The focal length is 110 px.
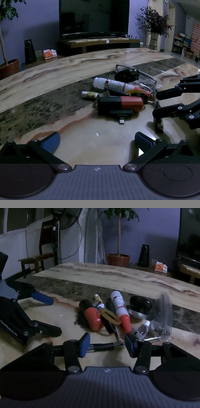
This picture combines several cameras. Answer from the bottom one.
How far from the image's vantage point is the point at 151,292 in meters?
0.329

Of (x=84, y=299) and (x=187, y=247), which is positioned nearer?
(x=84, y=299)

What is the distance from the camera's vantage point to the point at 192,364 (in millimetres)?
46

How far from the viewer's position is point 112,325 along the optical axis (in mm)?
186

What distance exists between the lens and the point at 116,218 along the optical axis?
1132mm

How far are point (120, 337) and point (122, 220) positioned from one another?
60.04 inches

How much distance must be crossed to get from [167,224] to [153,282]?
118.6cm

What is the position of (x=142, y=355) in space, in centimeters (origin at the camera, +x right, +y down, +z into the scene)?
(2.8, 3.2, 6.9)

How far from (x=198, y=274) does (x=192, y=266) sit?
20.6 cm

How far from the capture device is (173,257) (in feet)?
3.547

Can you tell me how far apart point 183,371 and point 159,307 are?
0.626 ft

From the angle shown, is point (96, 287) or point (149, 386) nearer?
point (149, 386)

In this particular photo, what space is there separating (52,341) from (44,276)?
0.396 m

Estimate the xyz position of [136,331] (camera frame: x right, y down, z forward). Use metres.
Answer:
(0.061, 0.039, 0.182)

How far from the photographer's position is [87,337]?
118 millimetres

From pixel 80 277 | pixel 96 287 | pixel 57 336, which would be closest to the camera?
pixel 57 336

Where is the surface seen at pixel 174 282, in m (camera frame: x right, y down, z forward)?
(0.323, -0.113, 0.419)

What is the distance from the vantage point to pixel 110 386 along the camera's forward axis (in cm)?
4.4

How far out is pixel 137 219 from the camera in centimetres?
105.8

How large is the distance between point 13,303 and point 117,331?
183 millimetres

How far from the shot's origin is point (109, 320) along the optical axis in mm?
182

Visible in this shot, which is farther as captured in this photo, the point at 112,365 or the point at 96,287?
the point at 96,287

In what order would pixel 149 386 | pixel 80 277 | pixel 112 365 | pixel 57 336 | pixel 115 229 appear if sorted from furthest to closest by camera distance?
1. pixel 115 229
2. pixel 80 277
3. pixel 57 336
4. pixel 112 365
5. pixel 149 386
